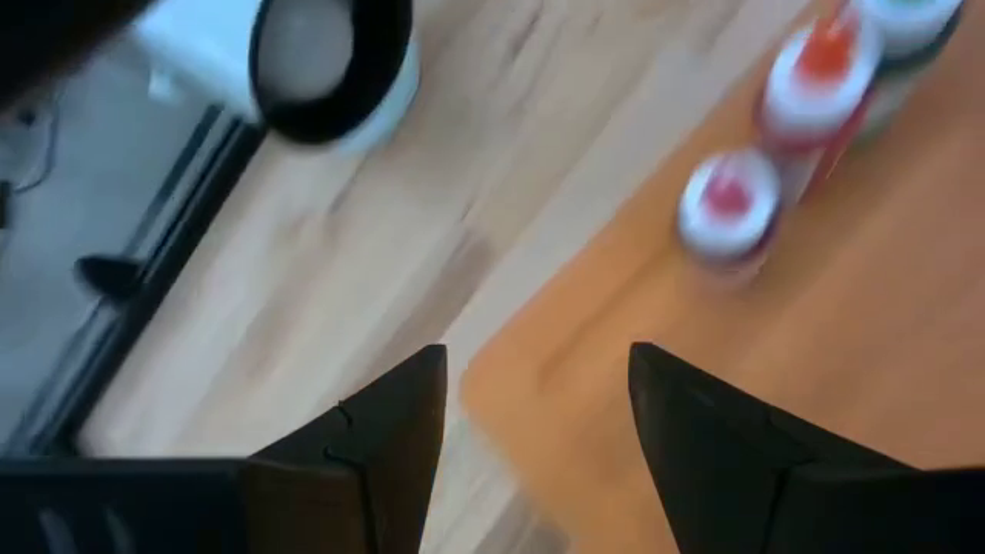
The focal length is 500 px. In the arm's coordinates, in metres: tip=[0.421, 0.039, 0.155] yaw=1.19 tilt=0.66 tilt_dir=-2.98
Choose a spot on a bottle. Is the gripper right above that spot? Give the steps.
Bottle: pixel (730, 205)
Spot straight below the gripper: (634, 378)
Error right in the image ≈ 0.044 m
Error up in the image ≈ 0.051 m
Image right, in the arm's axes = (cos(yaw), sin(yaw)) = (cos(1.19), sin(1.19)) = (0.372, 0.928)
Image up, in the arm's axes = (-sin(yaw), cos(yaw)) = (-0.928, 0.372)
Move = error right × image right + error up × image up = 0.044 × (0.372, 0.928) + 0.051 × (-0.928, 0.372) = (-0.031, 0.060) m
Goal = tip + move = (0.421, 0.039) + (-0.031, 0.060) = (0.390, 0.099) m
Length of the move = √((-0.031)² + 0.060²) = 0.068 m
Lined up (within 0.02 m)? 0.068 ≥ 0.02, so no
